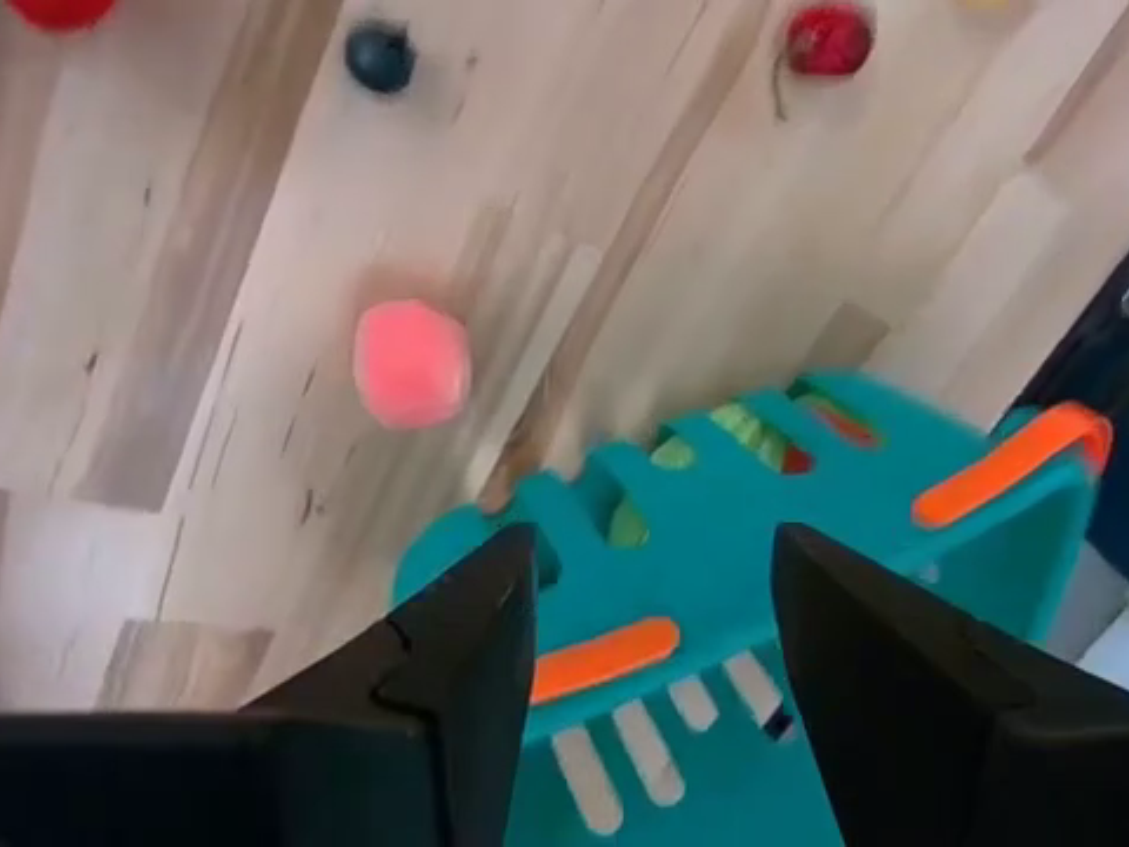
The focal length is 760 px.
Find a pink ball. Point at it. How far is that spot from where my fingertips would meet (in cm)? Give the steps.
Where the fingertips would meet: at (670, 562), depth ≈ 11.0 cm
Pink ball: at (410, 337), depth ≈ 18.8 cm
Ahead = object depth - fingertip depth = 18.8 - 11.0 = 7.8 cm
Right of the fingertips ≈ -5.7 cm
Down from the fingertips ≈ -4.2 cm
Straight-line distance = √(ahead² + right² + down²) = √(7.8² + (-5.7)² + (-4.2)²) = 10.5 cm
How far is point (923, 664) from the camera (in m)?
0.07
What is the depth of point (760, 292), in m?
0.25
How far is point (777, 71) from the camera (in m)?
0.21
